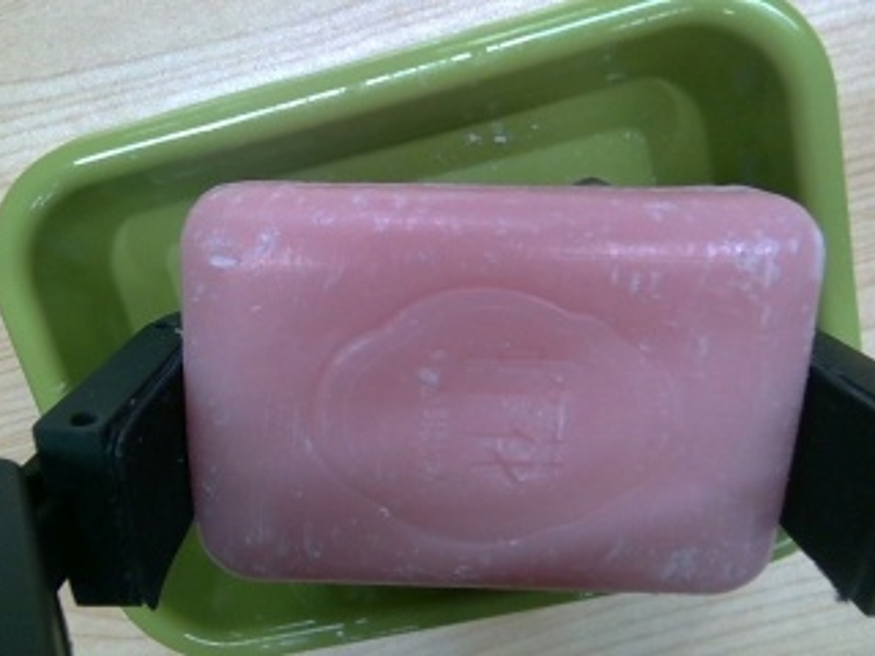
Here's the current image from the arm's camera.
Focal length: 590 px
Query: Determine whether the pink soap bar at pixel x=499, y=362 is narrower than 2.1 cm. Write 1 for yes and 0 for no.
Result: 0
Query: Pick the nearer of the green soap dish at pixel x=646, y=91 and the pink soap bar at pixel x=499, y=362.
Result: The pink soap bar.
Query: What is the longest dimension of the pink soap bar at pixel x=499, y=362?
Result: ~7.1 cm.
